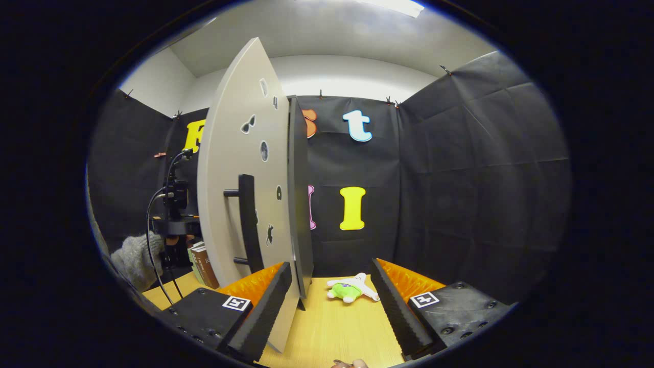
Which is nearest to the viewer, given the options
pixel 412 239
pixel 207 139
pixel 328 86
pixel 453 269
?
pixel 207 139

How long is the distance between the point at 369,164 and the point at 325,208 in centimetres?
37.2

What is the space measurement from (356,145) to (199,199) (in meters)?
0.880

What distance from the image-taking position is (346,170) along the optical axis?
2.927ft

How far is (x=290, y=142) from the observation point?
0.417 meters

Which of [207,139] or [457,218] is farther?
[457,218]

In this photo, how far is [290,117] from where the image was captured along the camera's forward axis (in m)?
0.423

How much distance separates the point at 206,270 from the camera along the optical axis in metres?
0.463

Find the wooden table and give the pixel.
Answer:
[332, 332]

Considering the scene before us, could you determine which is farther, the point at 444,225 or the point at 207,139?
the point at 444,225

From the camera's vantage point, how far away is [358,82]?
98.2 cm

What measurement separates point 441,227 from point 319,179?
68.8 centimetres

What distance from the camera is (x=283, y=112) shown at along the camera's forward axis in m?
0.376

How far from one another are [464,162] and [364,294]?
2.456 ft

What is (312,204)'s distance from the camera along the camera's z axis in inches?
34.30

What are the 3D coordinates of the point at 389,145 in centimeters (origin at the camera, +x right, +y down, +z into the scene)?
(37.3, -28.9, 92.0)

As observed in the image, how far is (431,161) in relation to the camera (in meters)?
0.702

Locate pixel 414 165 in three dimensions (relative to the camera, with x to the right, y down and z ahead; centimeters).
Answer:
(48.3, -14.0, 82.3)
